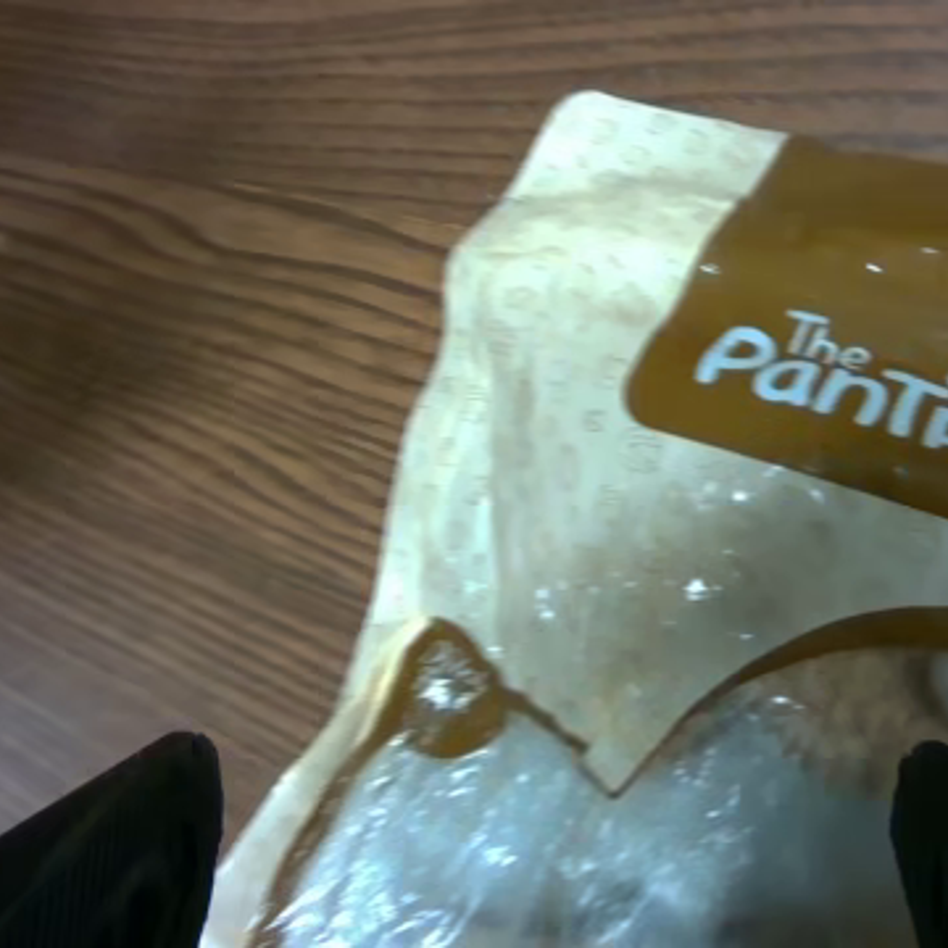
What's the approach distance from the fingertips to the crinkled plastic bag seen at <907, 446>? Roughly is fine.
1 inch
Operator check: the crinkled plastic bag seen at <907, 446> left or right of TCP?
A. right B. left
A
